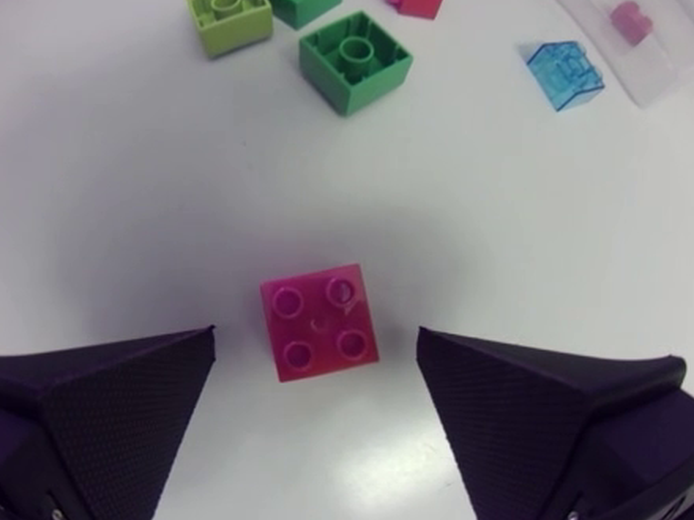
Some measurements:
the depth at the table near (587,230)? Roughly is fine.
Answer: It's about 14 centimeters away.
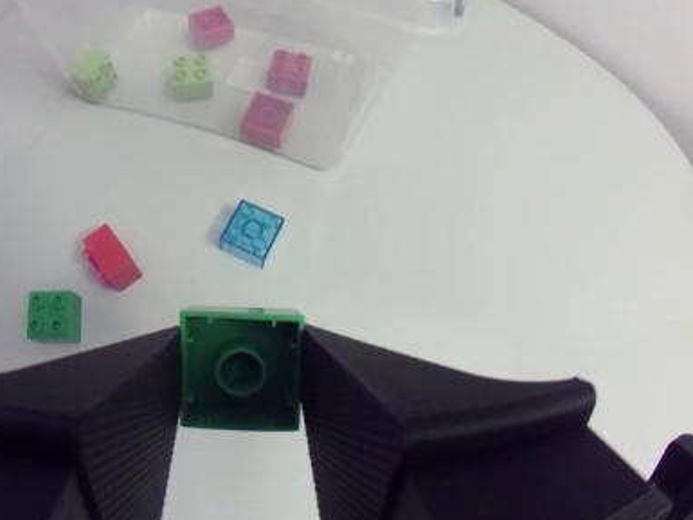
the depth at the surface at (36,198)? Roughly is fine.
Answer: It's about 24 centimeters away.
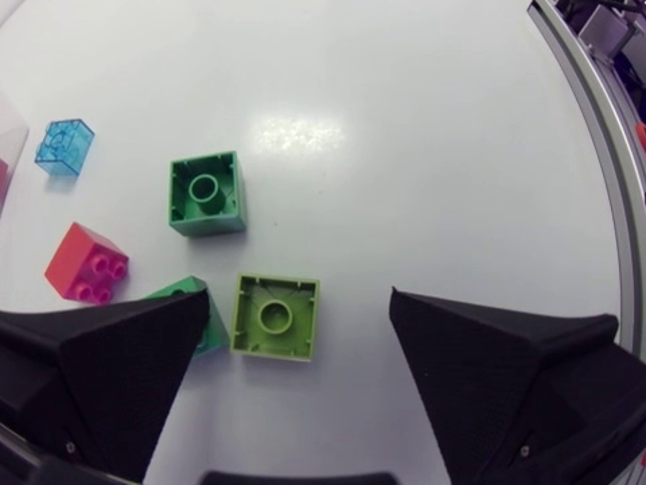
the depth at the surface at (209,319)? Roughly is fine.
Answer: It's about 12 centimeters away.
